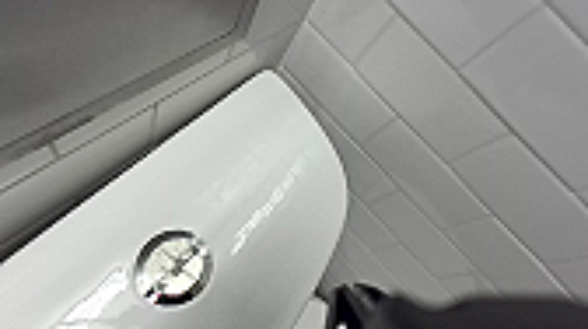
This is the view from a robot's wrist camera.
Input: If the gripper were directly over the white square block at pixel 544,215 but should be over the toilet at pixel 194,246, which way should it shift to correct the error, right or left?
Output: Left.
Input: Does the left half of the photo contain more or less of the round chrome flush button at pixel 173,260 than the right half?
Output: More.
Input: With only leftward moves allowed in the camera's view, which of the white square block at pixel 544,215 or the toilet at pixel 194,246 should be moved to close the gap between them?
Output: The white square block.
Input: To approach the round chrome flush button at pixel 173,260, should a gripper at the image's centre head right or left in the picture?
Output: Left.
